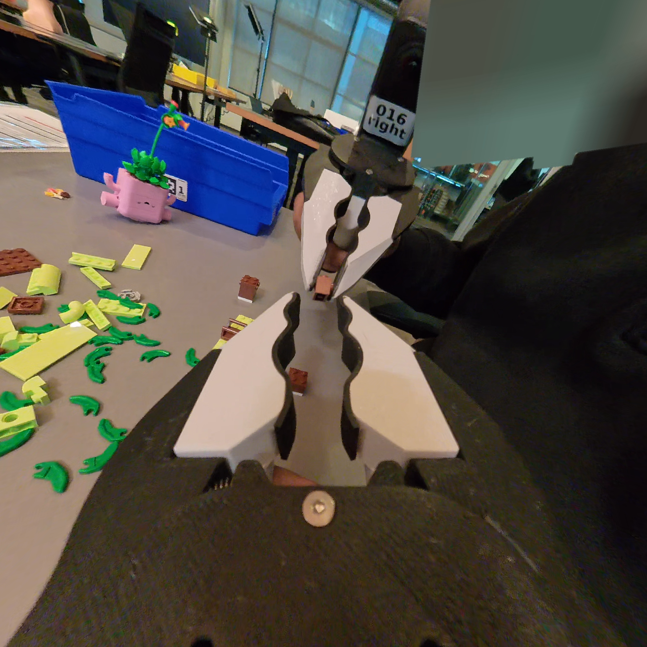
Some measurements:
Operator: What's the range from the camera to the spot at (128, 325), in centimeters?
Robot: 21.8 cm
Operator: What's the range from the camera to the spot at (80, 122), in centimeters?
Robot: 34.9 cm
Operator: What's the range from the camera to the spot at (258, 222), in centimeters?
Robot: 42.7 cm
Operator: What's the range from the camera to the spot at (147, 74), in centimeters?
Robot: 169.1 cm
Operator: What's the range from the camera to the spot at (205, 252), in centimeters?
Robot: 34.8 cm
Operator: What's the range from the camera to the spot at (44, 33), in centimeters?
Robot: 149.5 cm
